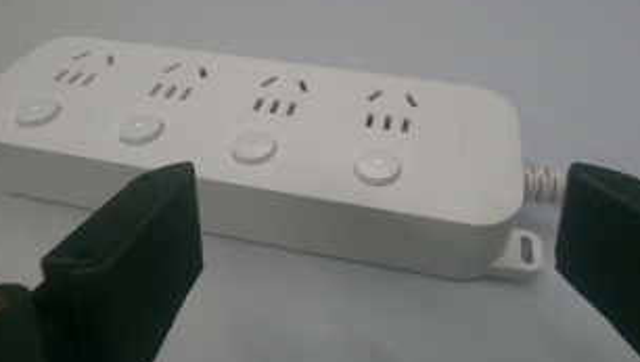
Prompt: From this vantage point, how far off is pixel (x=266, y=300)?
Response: Approx. 15.2 cm.

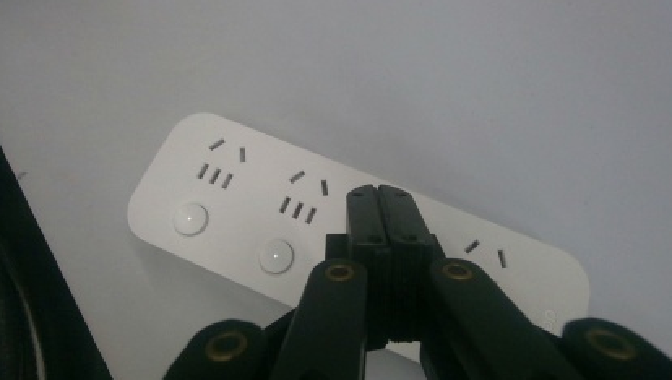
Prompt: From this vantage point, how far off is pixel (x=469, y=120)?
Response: Approx. 20.8 cm.

